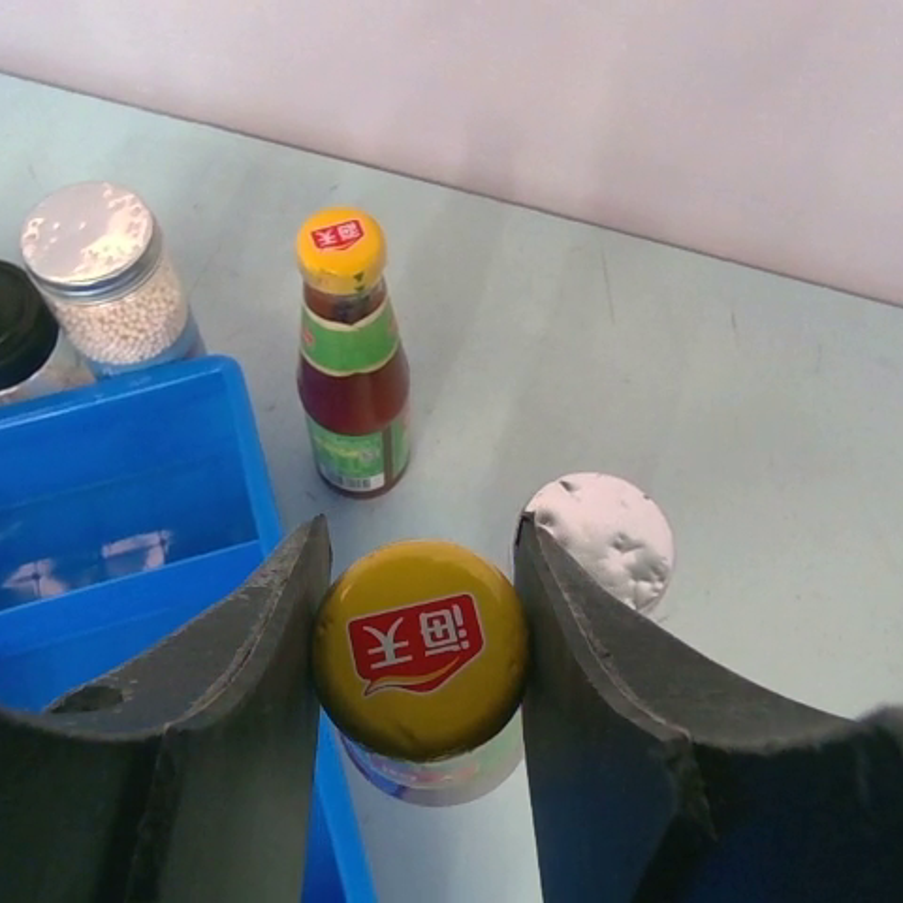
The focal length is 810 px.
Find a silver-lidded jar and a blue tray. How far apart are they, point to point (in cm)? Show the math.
Silver-lidded jar: pixel (95, 253), depth ~ 33.9 cm
Blue tray: pixel (29, 531), depth ~ 43.5 cm
Gap in the image plane ~ 14.7 cm
Depth gap = 43.5 - 33.9 = 9.6 cm
Total distance = sqrt(gap in the image plane**2 + depth gap**2) = sqrt(14.7**2 + 9.6**2) = 17.6 cm
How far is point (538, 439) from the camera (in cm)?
47.5
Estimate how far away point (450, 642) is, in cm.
11.8
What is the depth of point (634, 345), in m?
0.505
